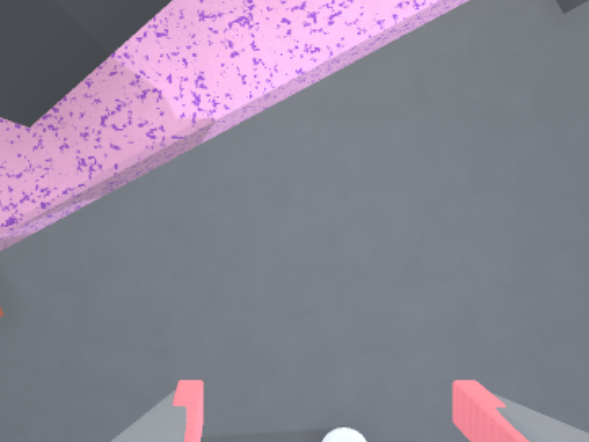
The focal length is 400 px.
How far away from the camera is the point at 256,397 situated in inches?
29.83

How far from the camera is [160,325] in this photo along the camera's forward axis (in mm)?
724

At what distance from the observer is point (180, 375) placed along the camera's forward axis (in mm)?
735

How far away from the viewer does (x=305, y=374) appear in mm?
769

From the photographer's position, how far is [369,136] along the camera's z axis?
0.76 metres

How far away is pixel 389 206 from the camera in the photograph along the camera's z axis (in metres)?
0.77

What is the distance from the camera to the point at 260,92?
12.1 centimetres

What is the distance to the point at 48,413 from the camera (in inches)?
27.66

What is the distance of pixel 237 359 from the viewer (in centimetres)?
74.8
